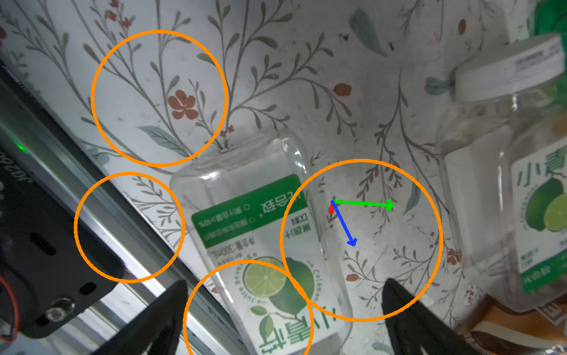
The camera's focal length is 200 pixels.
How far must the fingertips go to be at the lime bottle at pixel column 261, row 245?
Approx. 2.3 cm
